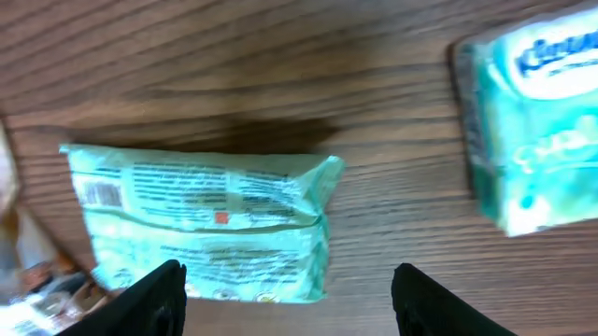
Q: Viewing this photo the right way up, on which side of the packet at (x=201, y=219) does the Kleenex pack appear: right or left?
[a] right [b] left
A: a
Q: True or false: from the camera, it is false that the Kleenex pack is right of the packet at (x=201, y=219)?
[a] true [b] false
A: b
